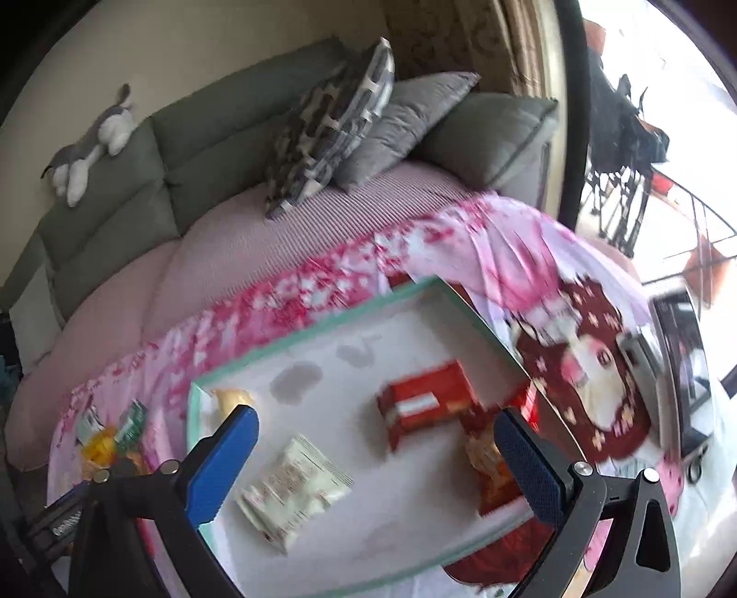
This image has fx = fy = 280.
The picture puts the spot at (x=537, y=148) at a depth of 438 mm.
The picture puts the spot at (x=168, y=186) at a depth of 731 mm.
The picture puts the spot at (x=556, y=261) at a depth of 303 mm.
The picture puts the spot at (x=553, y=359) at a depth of 225 mm.
